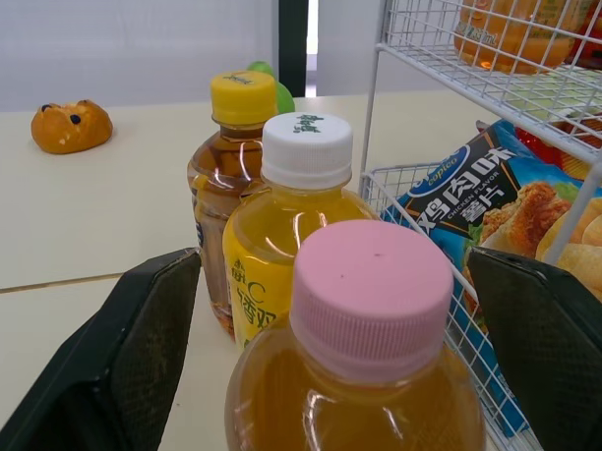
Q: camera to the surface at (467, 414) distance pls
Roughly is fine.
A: 8 centimeters.
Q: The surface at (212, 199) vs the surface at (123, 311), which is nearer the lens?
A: The surface at (123, 311).
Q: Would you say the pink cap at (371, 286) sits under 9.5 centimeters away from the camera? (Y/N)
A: Y.
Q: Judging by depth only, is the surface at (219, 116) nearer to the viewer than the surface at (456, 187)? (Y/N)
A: Y.
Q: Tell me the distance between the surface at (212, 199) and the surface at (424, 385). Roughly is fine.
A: 13 centimeters.
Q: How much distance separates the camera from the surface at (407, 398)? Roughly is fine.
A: 7 centimeters.
